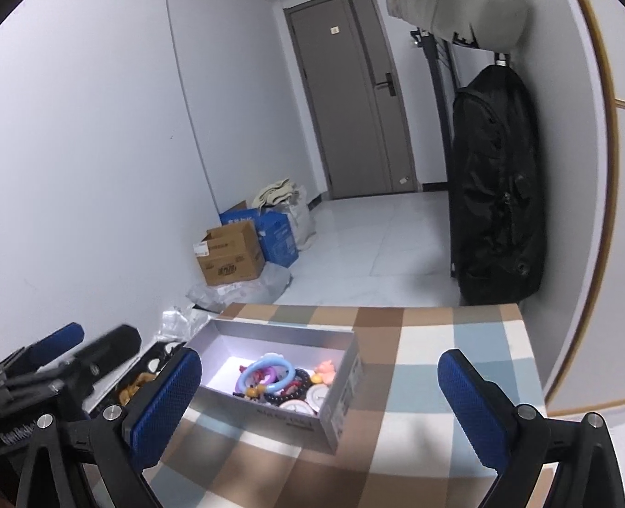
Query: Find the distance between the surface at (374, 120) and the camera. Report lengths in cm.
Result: Approx. 221 centimeters
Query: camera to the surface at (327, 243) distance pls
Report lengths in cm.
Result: Approx. 174 centimeters
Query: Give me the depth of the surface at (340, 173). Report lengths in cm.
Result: Approx. 255 centimeters
